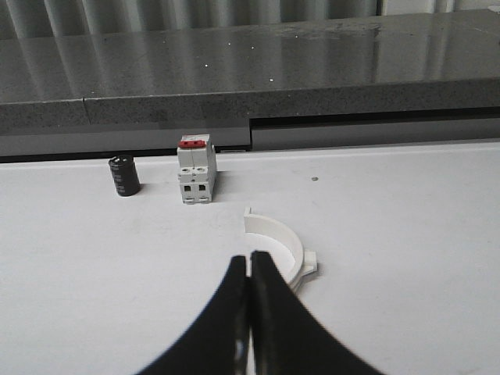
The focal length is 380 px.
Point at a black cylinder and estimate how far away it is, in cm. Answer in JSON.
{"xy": [122, 164], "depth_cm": 46.7}
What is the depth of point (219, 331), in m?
0.074
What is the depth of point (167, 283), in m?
0.356
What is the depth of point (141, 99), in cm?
53.5
